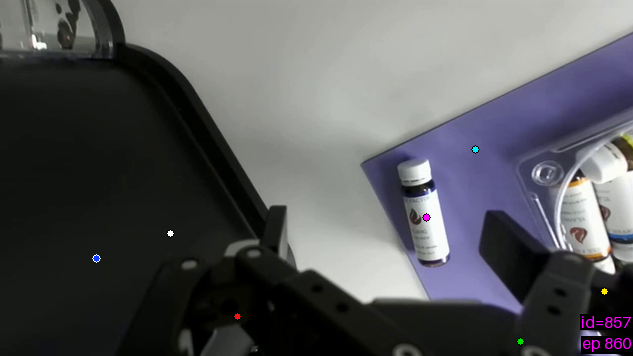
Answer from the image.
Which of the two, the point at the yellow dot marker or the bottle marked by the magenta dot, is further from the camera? bottle marked by the magenta dot
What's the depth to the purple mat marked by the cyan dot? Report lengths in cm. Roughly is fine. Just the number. 25
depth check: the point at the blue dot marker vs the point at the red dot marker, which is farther point at the blue dot marker
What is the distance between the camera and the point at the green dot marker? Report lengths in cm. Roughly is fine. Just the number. 7
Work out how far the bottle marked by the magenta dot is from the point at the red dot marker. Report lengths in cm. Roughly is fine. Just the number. 17
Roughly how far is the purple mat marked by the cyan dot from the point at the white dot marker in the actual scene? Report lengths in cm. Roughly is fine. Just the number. 21
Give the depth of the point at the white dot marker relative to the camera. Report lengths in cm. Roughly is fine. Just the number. 22
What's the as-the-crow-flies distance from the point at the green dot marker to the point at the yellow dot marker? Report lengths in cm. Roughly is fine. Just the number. 6
